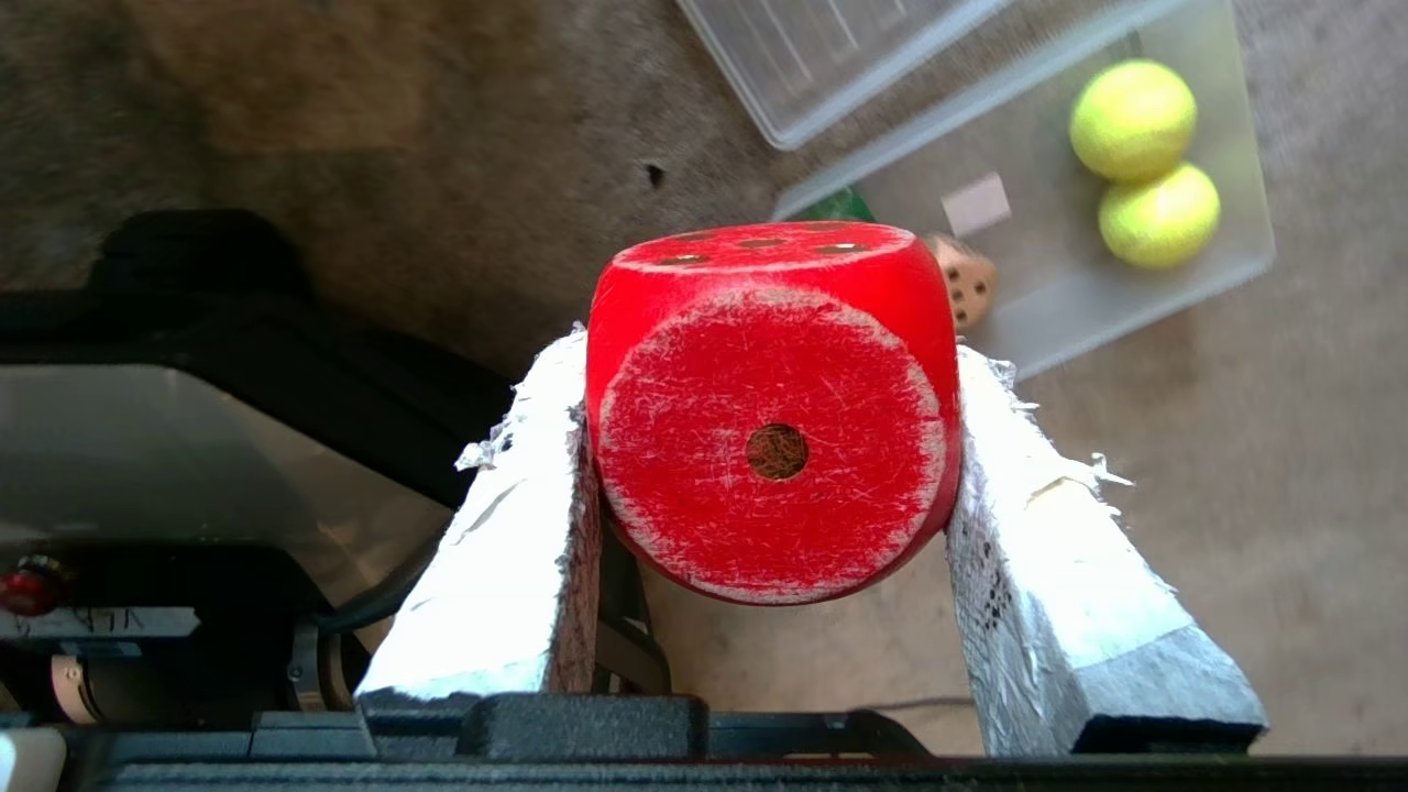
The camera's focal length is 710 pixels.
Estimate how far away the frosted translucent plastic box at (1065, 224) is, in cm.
45.4
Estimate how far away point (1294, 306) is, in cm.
53.0
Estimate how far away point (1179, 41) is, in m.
0.391
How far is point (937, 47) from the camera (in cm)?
43.3
